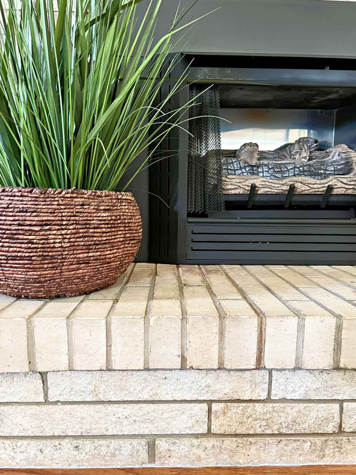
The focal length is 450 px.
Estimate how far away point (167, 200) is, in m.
1.187
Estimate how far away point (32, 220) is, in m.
0.789
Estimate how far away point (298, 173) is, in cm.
122.6
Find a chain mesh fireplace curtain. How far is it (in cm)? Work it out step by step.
Location: (204, 153)
Opposite edges: (204, 85), (204, 213)
Span in the image = 213 − 85 = 128 px
Physical span ≈ 33.3 cm
Depth = focal length × physical span / span in the image = 450 × 33.3 / 128 = 117.1 cm
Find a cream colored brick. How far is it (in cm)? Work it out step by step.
Location: (157, 384)
Opposite edges: (49, 386), (268, 384)
Span in the image = √((268 − 49)² + (386 − 384)²) = 219 px
Physical span ≈ 39.0 cm
Depth = focal length × physical span / span in the image = 450 × 39.0 / 219 = 80.1 cm
